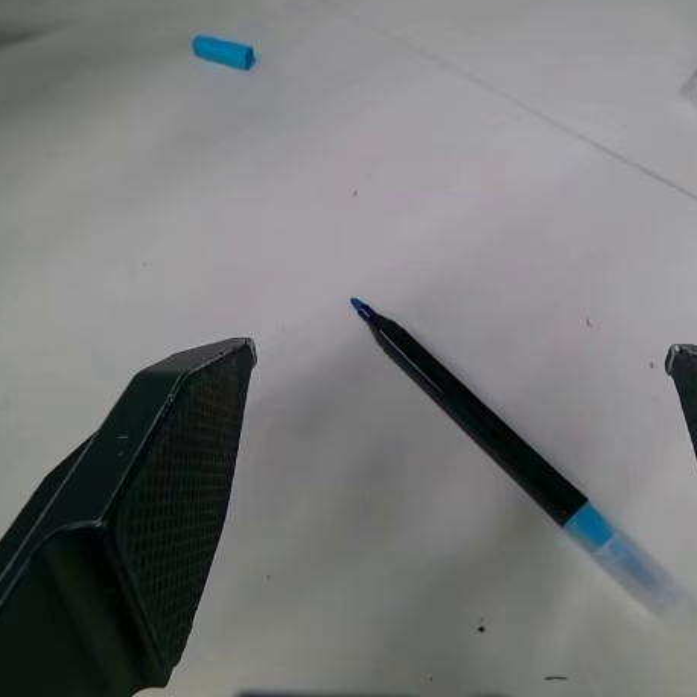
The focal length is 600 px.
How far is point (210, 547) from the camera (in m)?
0.08
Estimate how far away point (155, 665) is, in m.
0.07
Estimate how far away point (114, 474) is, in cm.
6.2
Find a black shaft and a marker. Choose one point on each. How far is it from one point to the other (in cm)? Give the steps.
Black shaft: at (499, 442), depth ≈ 19.4 cm
Marker: at (551, 490), depth ≈ 18.4 cm
Gap across the image ≈ 1.9 cm
Depth gap = 19.4 - 18.4 = 1.0 cm
Total distance = sqrt(gap across the image^2 + depth gap^2) = sqrt(1.9^2 + 1.0^2) = 2.1 cm
